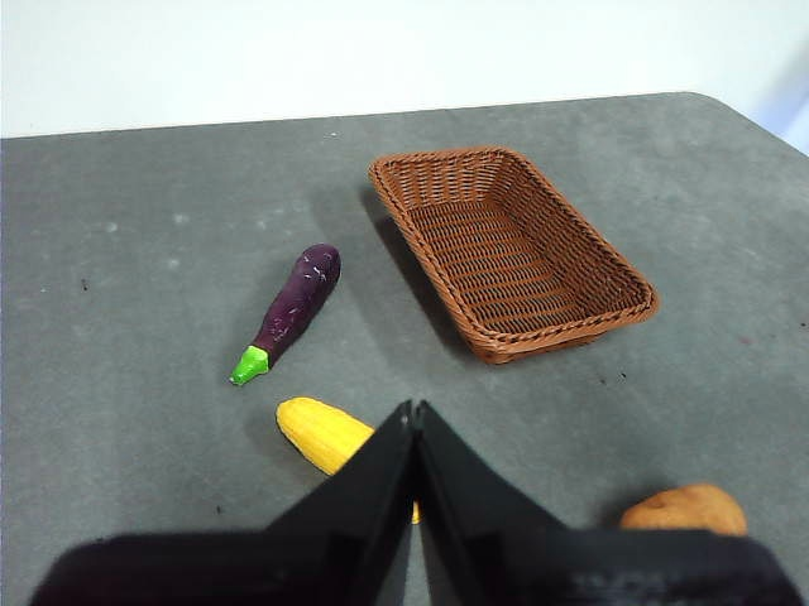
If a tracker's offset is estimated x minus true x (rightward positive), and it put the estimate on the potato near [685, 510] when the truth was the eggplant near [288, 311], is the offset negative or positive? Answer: Positive.
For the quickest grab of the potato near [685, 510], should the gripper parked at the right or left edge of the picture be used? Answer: Right.
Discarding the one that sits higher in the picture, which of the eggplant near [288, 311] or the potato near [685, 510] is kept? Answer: The potato.
